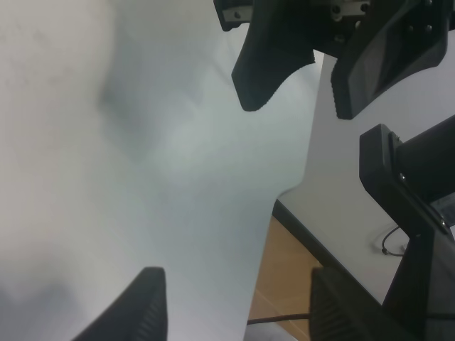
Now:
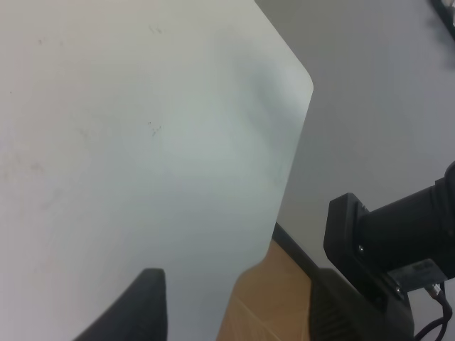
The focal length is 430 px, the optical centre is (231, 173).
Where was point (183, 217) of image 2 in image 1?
[214, 125]
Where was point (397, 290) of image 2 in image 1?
[442, 223]
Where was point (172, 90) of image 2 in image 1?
out of view
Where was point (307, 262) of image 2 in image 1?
[310, 242]
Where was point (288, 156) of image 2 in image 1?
[313, 86]
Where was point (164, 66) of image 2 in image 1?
out of view
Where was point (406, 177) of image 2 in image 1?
hidden
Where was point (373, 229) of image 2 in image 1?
[414, 156]
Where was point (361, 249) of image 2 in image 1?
[403, 177]
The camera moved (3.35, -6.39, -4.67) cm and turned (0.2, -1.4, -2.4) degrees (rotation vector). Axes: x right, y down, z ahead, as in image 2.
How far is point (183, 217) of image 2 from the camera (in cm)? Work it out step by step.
In image 1: (214, 125)
Lens distortion: small
With the camera's turn undone = (214, 125) rotated by (-0.2, 1.4, 2.4) degrees = (227, 126)
Disparity in y = 126 - 217 = -91 px
Pixels from centre = 126 - 173 = -47 px
Depth = (focal length * move down - pixels from centre * move ahead) / disparity = (430 * (-6.39) - (-47) * (-4.67)) / (-91) = (-2747.7 - 219.49) / (-91) = -2967.19 / (-91) = 32.6 cm
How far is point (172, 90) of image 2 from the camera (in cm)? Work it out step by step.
In image 1: out of view, so can't triangulate
Estimated depth: about 37.6 cm
